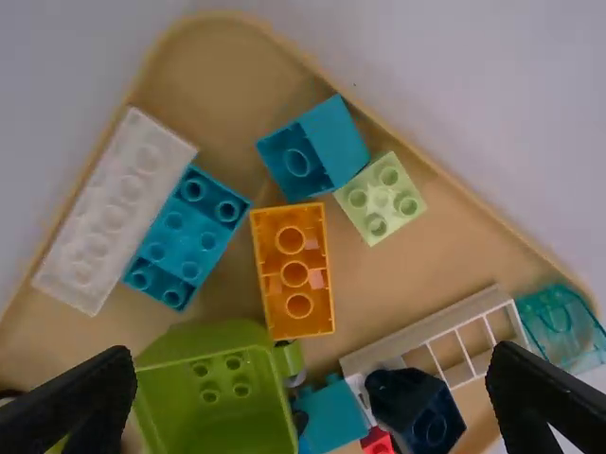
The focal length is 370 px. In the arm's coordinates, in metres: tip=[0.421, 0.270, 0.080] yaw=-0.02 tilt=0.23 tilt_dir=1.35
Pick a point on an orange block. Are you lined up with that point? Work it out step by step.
Orange block: pixel (293, 270)
Spot straight below the gripper: (304, 267)
Error right in the picture ≈ -0.005 m
Error up in the picture ≈ -0.003 m
Picture right, in the arm's axes = (cos(yaw), sin(yaw)) = (cos(-0.02), sin(-0.02)) = (1.000, -0.020)
Picture up, in the arm's axes = (-sin(yaw), cos(yaw)) = (0.020, 1.000)
Move = error right * picture right + error up * picture up = -0.005 * (1.000, -0.020) + (-0.003) * (0.020, 1.000) = (-0.005, -0.003) m
Target = tip + move = (0.421, 0.270) + (-0.005, -0.003) = (0.416, 0.267) m
Distance to move = sqrt((-0.005)^2 + (-0.003)^2) = 0.006 m
Lined up (within 0.02 m)? 0.006 < 0.02, so yes
